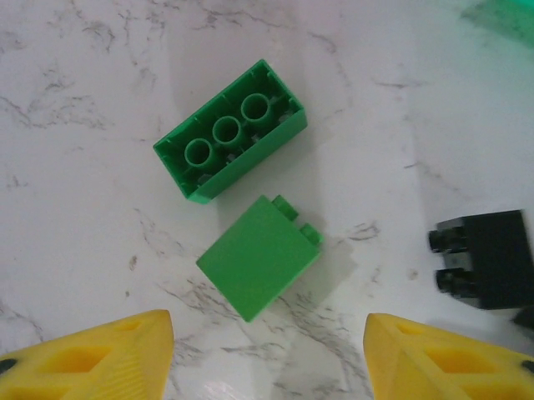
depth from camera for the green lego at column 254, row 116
15.1 centimeters.
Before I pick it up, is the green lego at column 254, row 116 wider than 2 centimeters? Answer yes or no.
Yes.
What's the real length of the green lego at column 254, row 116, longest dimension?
6.3 centimeters.
